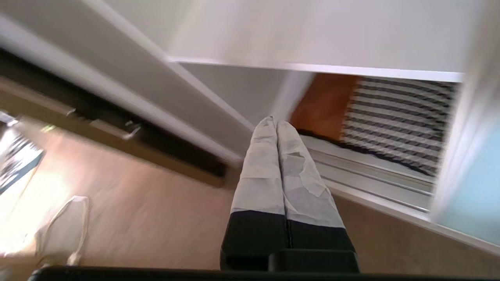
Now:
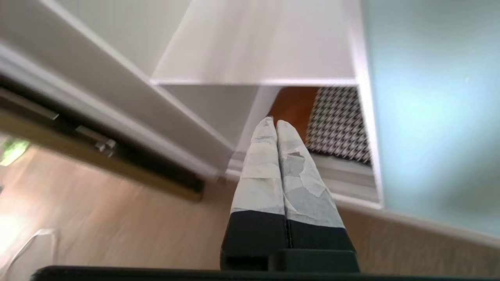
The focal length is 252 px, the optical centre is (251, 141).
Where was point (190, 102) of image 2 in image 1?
[211, 82]
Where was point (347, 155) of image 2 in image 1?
[390, 154]
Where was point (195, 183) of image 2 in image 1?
[216, 166]
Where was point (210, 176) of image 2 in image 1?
[233, 161]
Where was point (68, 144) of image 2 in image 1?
[81, 126]
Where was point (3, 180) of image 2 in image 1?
[45, 144]
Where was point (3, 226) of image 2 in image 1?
[45, 189]
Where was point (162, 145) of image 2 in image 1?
[180, 129]
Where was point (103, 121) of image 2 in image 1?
[117, 102]
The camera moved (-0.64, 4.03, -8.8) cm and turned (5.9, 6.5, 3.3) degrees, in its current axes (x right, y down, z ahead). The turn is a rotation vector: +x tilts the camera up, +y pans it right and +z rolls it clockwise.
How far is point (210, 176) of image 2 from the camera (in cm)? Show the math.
In image 1: (233, 161)
Lens distortion: small
Corrected for the turn = (233, 161) rotated by (-5.9, -6.5, -3.3) degrees = (205, 190)
Shift in y = 190 − 176 = 14 px
Pixels from centre = 190 − 141 = 49 px
Depth = (focal length × move down − pixels from centre × move ahead) ÷ shift = (252 × 4.03 − 49 × (-8.8)) ÷ 14 = (1015.56 − (-431.2)) ÷ 14 = 1446.76 ÷ 14 = 103.3 cm
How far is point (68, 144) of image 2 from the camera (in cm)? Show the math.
In image 1: (81, 126)
Lens distortion: small
Corrected for the turn = (81, 126) rotated by (-5.9, -6.5, -3.3) degrees = (36, 163)
Shift in x = 36 − 68 = -32 px
Pixels from centre = 36 − 251 = -215 px
Depth = (focal length × move right − pixels from centre × move ahead) ÷ shift = (252 × (-0.64) − (-215) × (-8.8)) ÷ (-32) = (-161.28 − 1892) ÷ (-32) = -2053.28 ÷ (-32) = 64.2 cm
